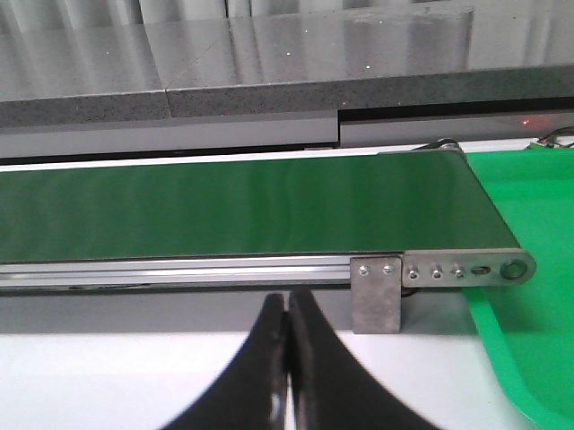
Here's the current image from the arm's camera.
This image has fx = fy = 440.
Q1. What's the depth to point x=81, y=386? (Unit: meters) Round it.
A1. Approx. 0.31 m.

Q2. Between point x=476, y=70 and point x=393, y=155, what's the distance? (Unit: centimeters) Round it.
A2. Approx. 20 cm.

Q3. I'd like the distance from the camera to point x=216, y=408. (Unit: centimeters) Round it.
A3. Approx. 7 cm.

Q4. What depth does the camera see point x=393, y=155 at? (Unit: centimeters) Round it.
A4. Approx. 40 cm.

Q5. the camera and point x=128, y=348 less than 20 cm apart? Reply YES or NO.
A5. NO.

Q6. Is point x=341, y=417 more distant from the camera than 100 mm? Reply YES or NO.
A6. NO.

